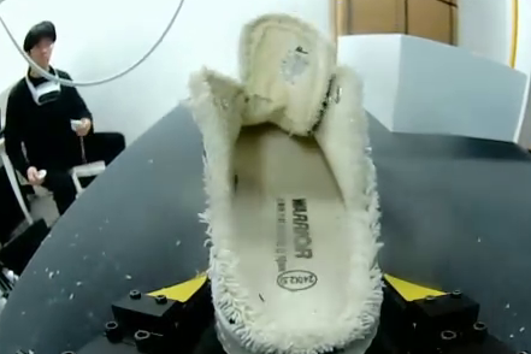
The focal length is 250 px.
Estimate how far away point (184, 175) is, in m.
0.23
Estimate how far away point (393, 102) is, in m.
0.32
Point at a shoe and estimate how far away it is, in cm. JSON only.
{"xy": [264, 128], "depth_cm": 17.1}
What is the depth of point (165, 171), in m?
0.24
